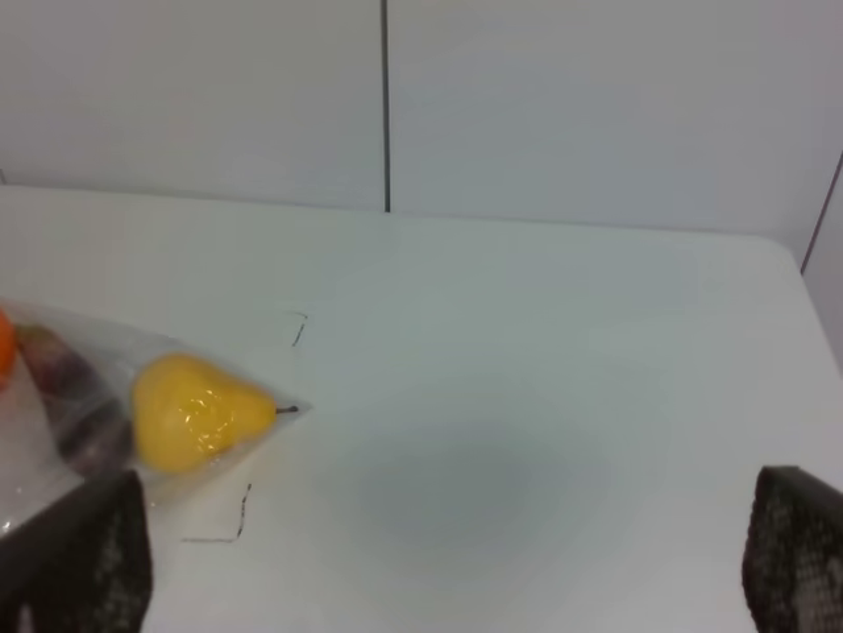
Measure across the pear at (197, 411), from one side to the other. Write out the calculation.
True size ≈ 7.4 cm
Opposite edges: (170, 355), (219, 454)
Size in the image = √((219 - 170)² + (454 - 355)²) = 110 px
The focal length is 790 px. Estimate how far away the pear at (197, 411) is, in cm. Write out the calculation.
Distance from the camera = focal length · true size / size in the image = 790 · 7.4 / 110 = 53.1 cm
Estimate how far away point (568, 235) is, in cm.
74.7
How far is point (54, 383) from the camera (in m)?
0.591
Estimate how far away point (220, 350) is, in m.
0.628
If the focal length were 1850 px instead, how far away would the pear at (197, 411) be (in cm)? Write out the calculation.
Distance from the camera = focal length · true size / size in the image = 1850 · 7.4 / 110 = 124.5 cm
